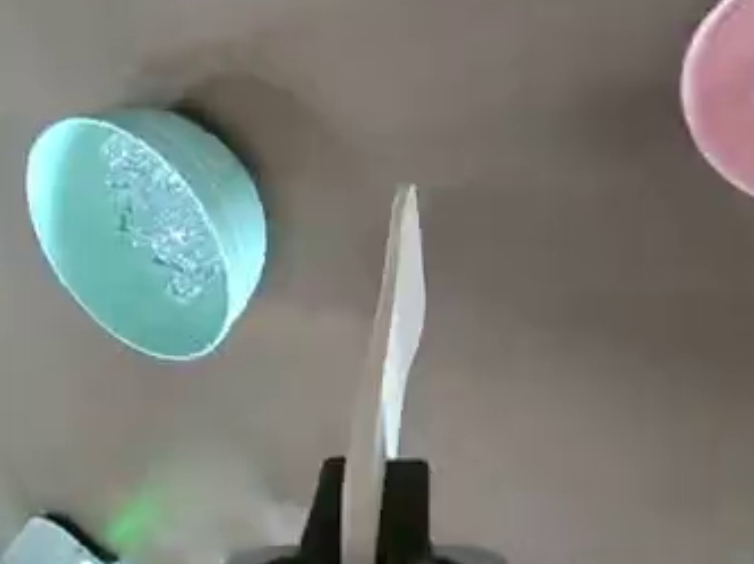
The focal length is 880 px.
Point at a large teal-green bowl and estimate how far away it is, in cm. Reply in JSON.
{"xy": [114, 279], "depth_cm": 70.2}
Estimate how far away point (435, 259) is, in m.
0.630
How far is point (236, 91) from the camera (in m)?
0.653
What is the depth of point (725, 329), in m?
0.543
